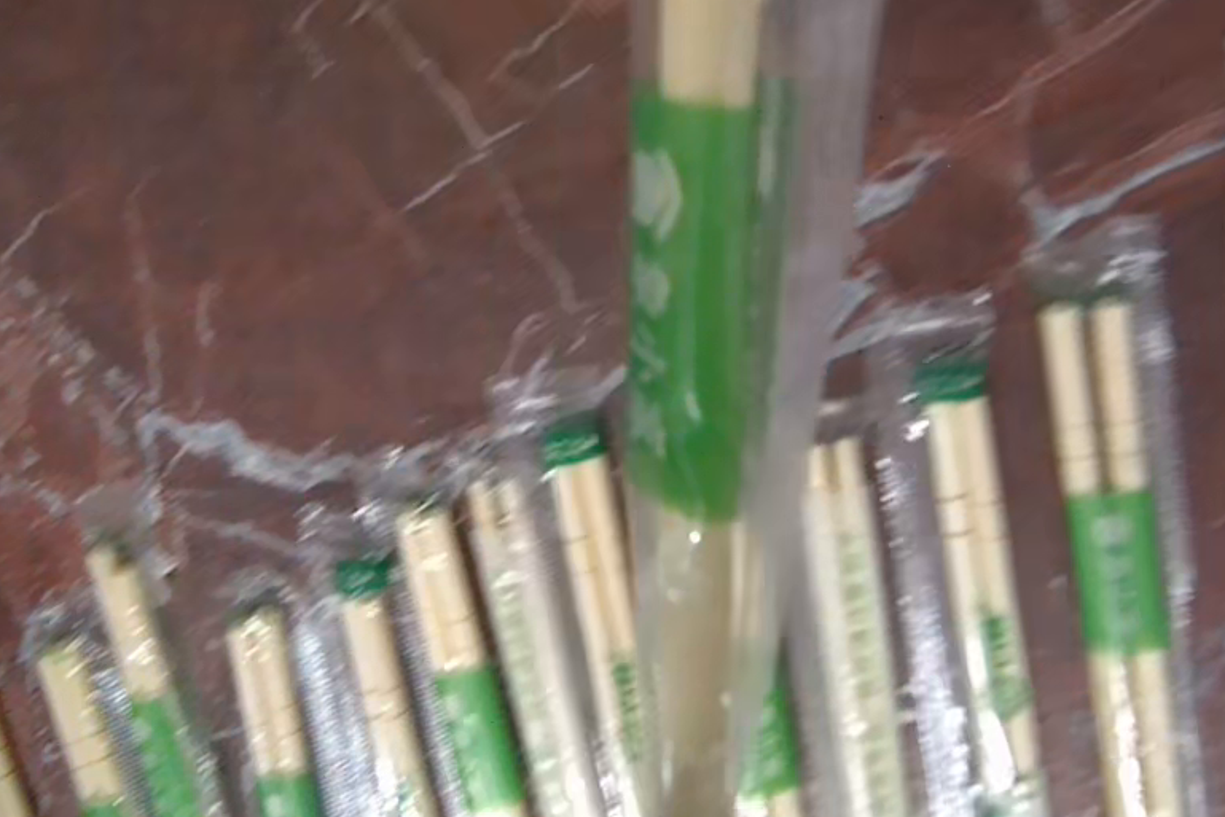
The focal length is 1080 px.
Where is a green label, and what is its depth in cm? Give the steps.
Pixel: (1111, 516)
Edge pixels: (1110, 494), (1128, 654)
Size in the image = √((1128 − 1110)² + (654 − 494)²) = 161 px
Actual size ≈ 2.7 cm
Distance = focal length × actual size ÷ size in the image = 1080 × 2.7 ÷ 161 = 18.1 cm
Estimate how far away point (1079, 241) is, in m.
0.18
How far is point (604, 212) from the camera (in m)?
0.20
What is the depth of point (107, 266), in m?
0.22
